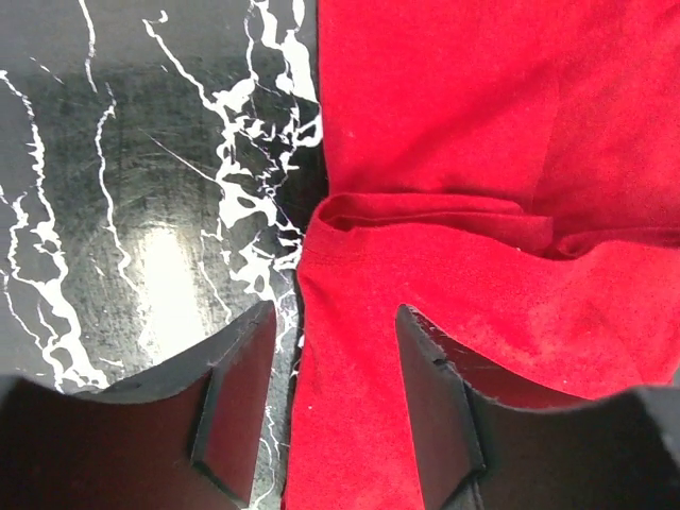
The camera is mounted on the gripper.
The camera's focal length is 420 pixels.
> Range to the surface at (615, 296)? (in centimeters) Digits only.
23.3
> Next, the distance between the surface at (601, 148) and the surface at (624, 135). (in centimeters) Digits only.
1.4
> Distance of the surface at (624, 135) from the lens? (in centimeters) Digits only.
21.8
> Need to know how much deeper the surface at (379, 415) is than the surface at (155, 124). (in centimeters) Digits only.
4.9
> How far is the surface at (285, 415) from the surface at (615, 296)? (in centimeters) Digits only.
20.1
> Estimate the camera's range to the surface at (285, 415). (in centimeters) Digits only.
24.0
